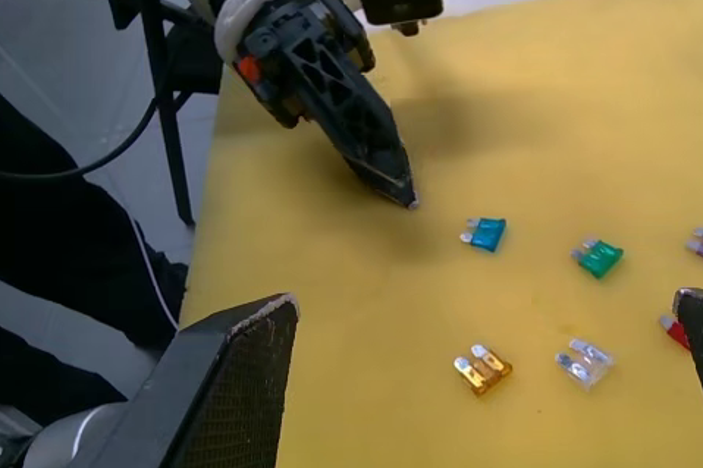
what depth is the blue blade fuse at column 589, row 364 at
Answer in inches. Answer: About 9.2 in
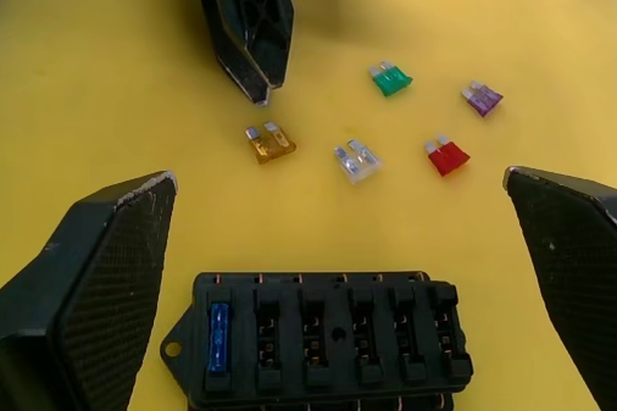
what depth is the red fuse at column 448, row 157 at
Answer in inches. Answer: About 9.1 in
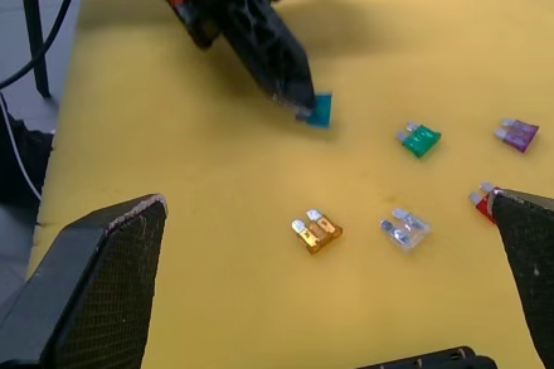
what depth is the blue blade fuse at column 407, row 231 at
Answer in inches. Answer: About 9.1 in
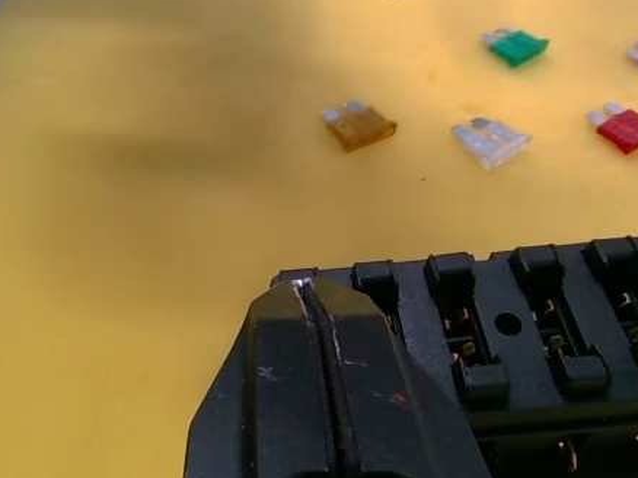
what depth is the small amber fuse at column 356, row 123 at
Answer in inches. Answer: About 7.1 in
